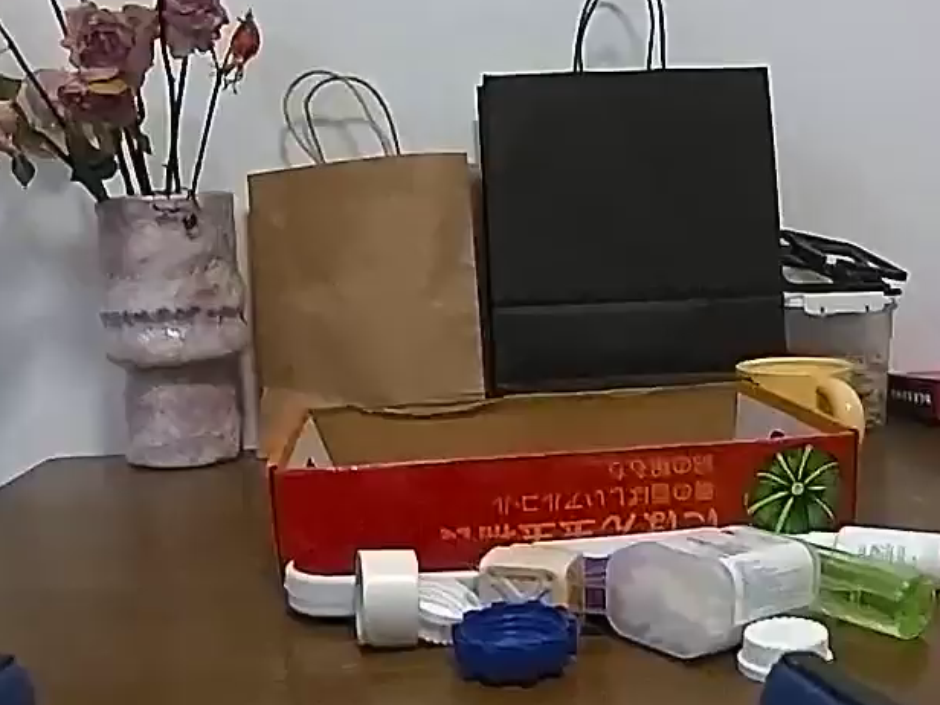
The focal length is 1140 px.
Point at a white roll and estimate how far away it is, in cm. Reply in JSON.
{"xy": [388, 594], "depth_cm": 51.1}
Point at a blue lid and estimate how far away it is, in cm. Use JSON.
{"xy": [518, 640], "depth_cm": 47.5}
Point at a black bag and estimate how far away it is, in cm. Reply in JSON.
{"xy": [629, 228], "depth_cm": 94.9}
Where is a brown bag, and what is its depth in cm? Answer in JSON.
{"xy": [365, 266], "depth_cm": 101.3}
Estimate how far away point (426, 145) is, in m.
1.059
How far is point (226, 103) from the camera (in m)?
1.063
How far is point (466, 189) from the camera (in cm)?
100.1
